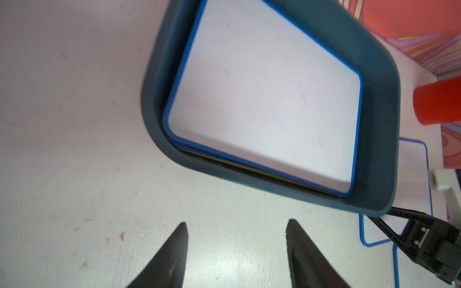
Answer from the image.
Using the camera on my hand, how far up or down is the blue-edged whiteboard at pixel column 263, row 107 from where I point? [centimetres]
In the gripper frame, the vertical correction needed to align with the blue-edged whiteboard at pixel column 263, row 107 is 3.1 centimeters up.

The blue-edged whiteboard at pixel column 263, row 107 is on the left or the right of the end effector?
To center on the blue-edged whiteboard at pixel column 263, row 107, the arm must translate right.

how far forward along the tool axis is the blue-edged whiteboard at pixel column 263, row 107 relative to the finger tips
[centimetres]
The fingertips would draw even with the blue-edged whiteboard at pixel column 263, row 107 after a forward move of 14.5 centimeters.

